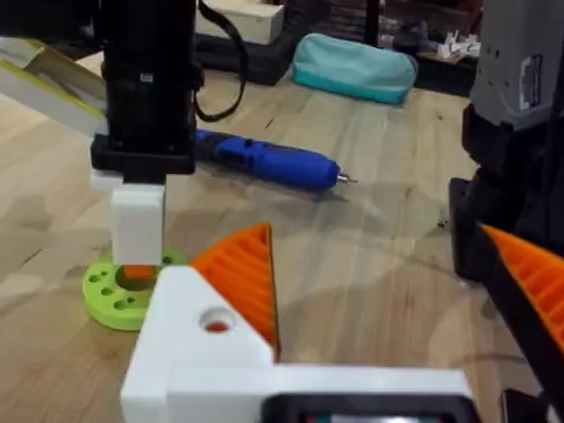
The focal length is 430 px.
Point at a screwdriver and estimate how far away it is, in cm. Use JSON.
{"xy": [268, 161], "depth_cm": 51.6}
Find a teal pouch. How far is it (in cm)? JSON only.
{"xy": [351, 67], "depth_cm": 81.4}
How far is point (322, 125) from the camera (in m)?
0.71
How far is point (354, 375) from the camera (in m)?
0.09
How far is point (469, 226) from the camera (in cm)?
44.1
